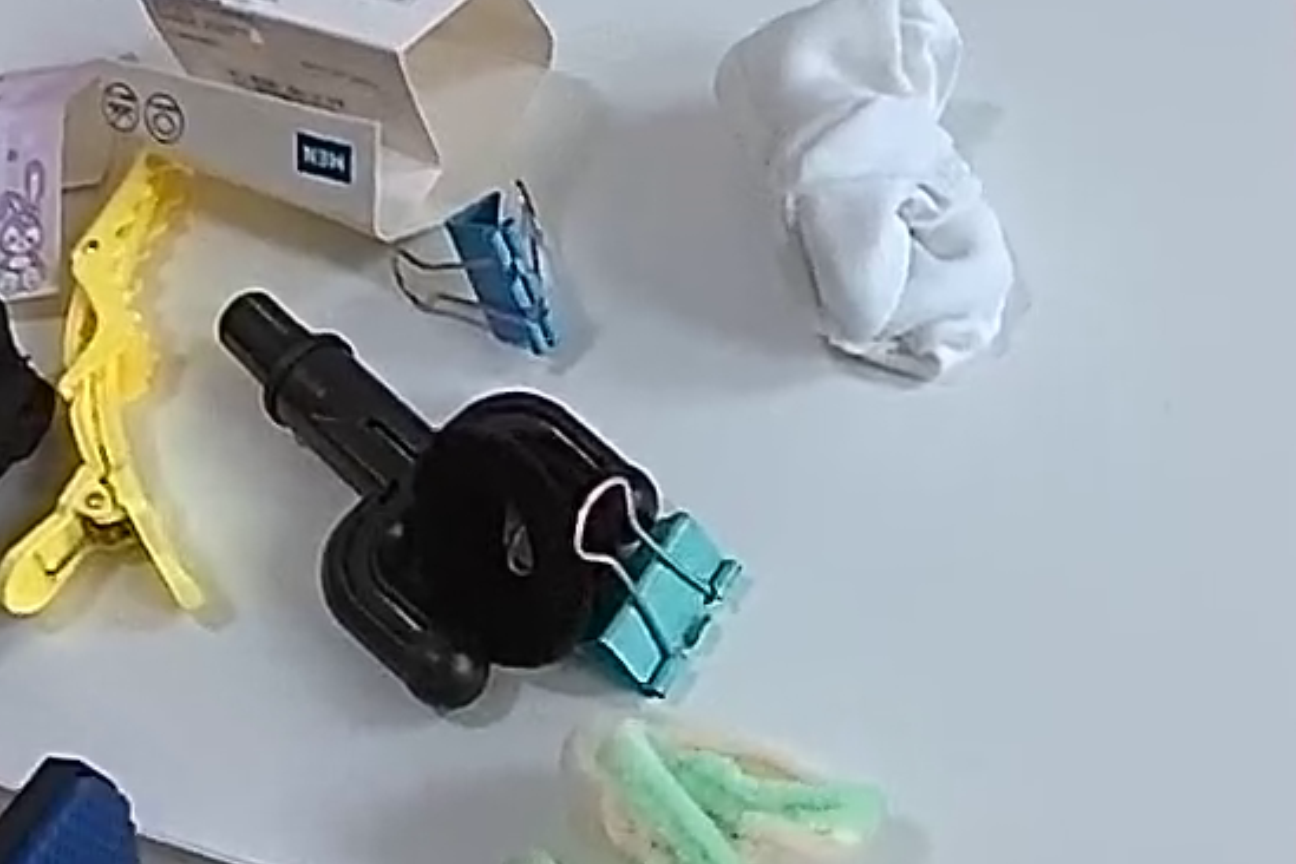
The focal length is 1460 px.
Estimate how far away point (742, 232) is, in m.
0.27
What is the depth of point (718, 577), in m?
0.22
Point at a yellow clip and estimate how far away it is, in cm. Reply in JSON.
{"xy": [109, 383], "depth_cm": 24.4}
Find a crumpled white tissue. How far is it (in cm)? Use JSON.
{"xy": [888, 194], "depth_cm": 23.0}
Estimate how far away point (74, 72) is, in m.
0.29
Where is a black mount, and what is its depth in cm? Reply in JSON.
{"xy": [452, 525], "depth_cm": 21.8}
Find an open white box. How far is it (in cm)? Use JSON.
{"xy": [345, 64], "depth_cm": 24.2}
